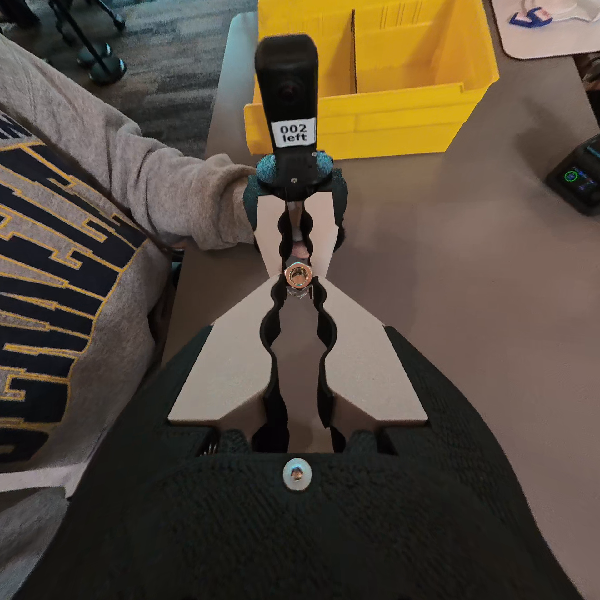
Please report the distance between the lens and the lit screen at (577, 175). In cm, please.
~29.5 cm
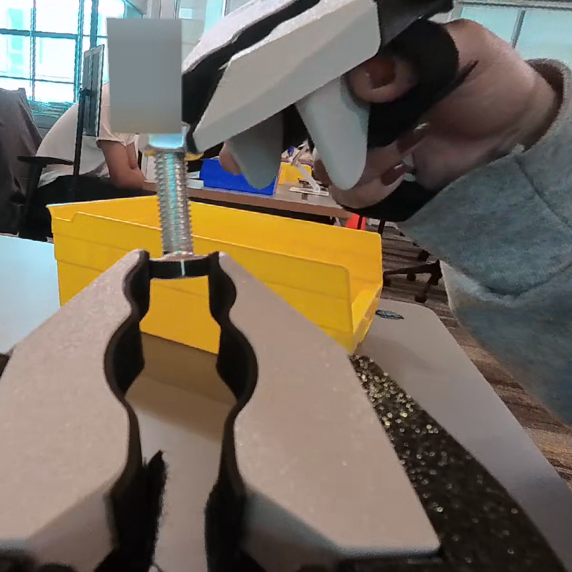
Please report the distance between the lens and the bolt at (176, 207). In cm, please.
~13.6 cm
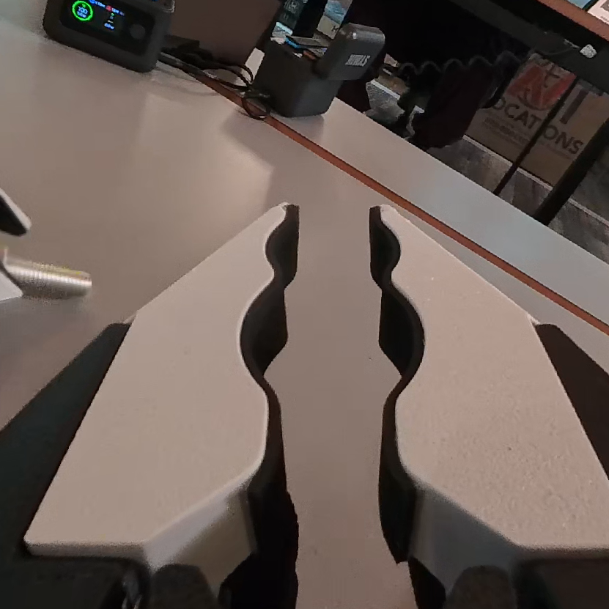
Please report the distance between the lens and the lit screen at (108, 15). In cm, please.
~38.9 cm
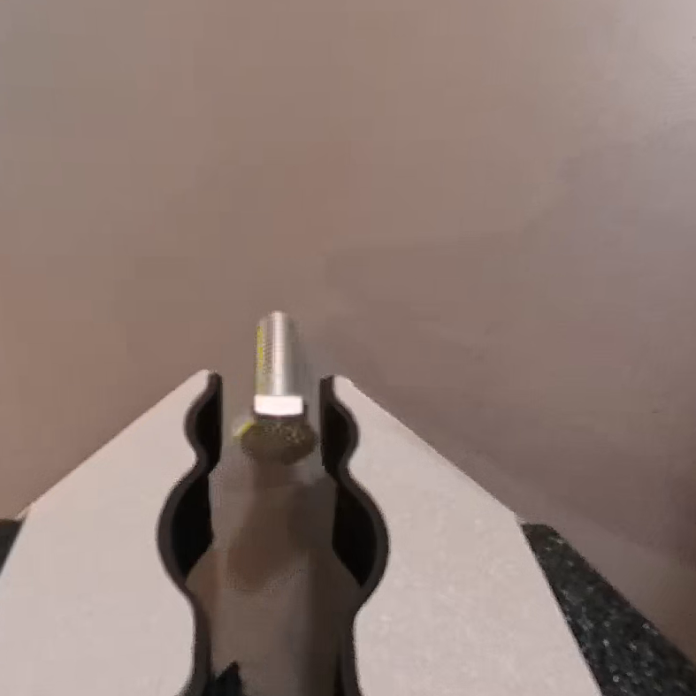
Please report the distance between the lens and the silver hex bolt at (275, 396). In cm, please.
~14.0 cm
